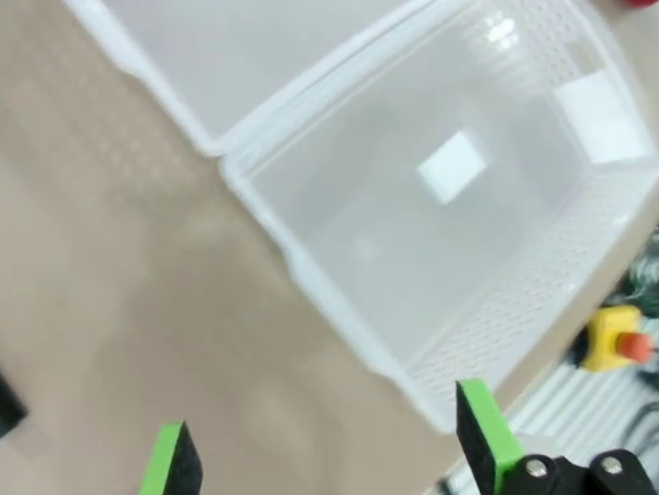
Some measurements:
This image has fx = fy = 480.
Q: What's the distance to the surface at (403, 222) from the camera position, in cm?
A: 34.6 centimetres.
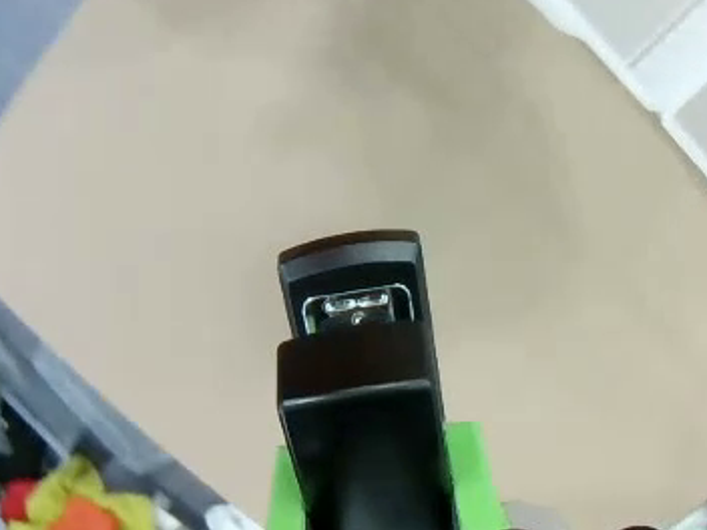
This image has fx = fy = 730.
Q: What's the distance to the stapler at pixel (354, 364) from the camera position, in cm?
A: 11.7 centimetres.
